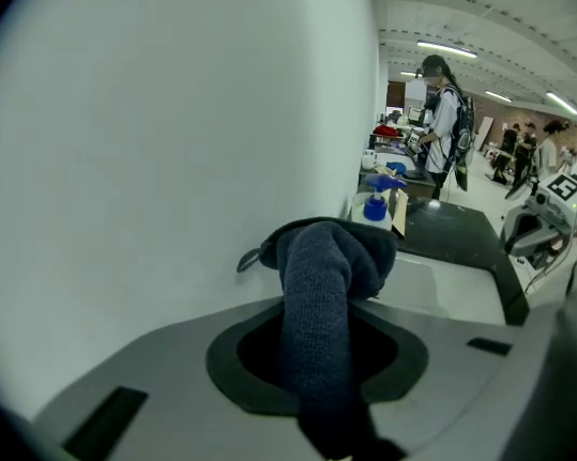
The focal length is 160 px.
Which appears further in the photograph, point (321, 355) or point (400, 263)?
point (400, 263)

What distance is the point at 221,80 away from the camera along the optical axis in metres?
0.066

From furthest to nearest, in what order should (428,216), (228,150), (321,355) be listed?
(428,216)
(228,150)
(321,355)

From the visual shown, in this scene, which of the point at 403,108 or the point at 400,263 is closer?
the point at 400,263

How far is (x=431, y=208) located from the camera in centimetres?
40.6

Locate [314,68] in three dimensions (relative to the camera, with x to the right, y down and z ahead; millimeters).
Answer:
(26, -209, 148)

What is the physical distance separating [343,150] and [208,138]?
15.96 inches

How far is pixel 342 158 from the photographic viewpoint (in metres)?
0.397

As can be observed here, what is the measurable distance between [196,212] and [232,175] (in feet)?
0.109

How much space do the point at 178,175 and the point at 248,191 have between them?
55 millimetres

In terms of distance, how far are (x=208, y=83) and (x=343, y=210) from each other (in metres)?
0.524

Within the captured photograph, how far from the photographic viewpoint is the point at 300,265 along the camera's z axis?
8.8 cm

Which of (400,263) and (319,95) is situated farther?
(400,263)

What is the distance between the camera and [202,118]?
2.66 inches

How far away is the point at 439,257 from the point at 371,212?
0.914 feet

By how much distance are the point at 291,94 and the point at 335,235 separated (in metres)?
0.143

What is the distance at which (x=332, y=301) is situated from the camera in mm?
76

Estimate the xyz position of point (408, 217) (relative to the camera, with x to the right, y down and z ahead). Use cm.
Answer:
(35.0, -3.2, 39.5)

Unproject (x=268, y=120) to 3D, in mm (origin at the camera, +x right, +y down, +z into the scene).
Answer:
(-18, -87, 112)

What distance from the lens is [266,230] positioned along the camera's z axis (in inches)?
5.96

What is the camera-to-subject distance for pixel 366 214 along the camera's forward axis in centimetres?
19.6

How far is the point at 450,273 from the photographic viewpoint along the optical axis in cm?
25.7

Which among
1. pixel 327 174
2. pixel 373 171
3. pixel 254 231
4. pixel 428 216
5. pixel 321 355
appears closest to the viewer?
pixel 321 355
